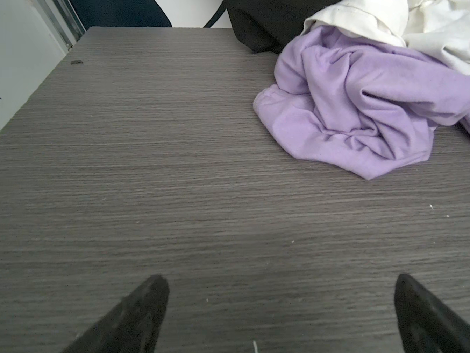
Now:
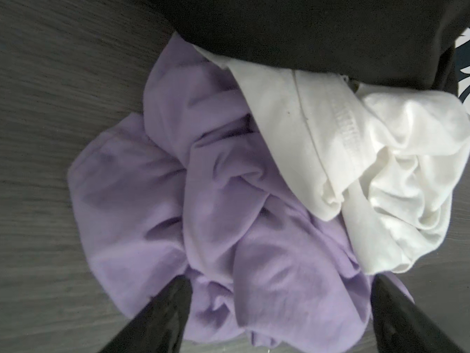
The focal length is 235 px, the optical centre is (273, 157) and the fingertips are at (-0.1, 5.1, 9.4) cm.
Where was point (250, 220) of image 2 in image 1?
[346, 66]
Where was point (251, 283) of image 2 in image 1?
[360, 83]
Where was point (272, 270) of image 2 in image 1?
[372, 77]
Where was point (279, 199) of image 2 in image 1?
[357, 51]
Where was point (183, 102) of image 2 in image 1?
[293, 46]
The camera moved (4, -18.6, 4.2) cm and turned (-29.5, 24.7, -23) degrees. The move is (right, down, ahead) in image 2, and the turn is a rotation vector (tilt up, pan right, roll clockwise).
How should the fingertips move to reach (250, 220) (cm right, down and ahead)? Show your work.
In image 1: (346, 66)
Lens distortion: small
Without the rotation = (346, 66) rotated by (29.5, -24.7, 23) degrees = (318, -74)
Parallax in y = -74 - 220 = -294 px
Pixels from centre = -74 - 157 = -231 px
Depth = (focal length · move down - pixels from centre · move ahead) / parallax = (235 · (-18.6) - (-231) · 4.2) / (-294) = (-4371 - (-970.2)) / (-294) = -3400.8 / (-294) = 11.6 cm
Right of the camera ≈ -1.1 cm
Down from the camera ≈ 2.9 cm
From the fingertips = (right, down, depth) - fingertips = (-1.1, 2.9, 11.6) - (-0.1, 5.1, 9.4) = (-1.0, -2.2, 2.2) cm
Would the fingertips close on that exact spot? no
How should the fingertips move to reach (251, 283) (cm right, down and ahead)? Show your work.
In image 1: (360, 83)
Lens distortion: small
Without the rotation = (360, 83) rotated by (29.5, -24.7, 23) degrees = (319, -38)
Parallax in y = -38 - 283 = -321 px
Pixels from centre = -38 - 157 = -195 px
Depth = (focal length · move down - pixels from centre · move ahead) / parallax = (235 · (-18.6) - (-195) · 4.2) / (-321) = (-4371 - (-819)) / (-321) = -3552 / (-321) = 11.1 cm
Right of the camera ≈ -1.1 cm
Down from the camera ≈ 5.5 cm
From the fingertips = (right, down, depth) - fingertips = (-1.1, 5.5, 11.1) - (-0.1, 5.1, 9.4) = (-1.0, 0.4, 1.7) cm
Would the fingertips close on that exact spot? maybe
